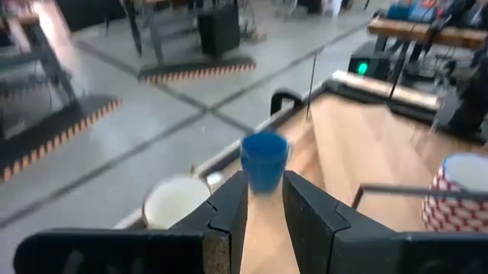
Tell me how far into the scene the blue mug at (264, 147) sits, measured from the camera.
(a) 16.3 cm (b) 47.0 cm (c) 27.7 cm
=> b
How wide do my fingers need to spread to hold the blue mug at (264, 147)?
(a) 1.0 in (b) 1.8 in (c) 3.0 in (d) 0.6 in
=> c
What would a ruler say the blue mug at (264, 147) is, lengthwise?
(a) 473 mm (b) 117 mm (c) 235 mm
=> b
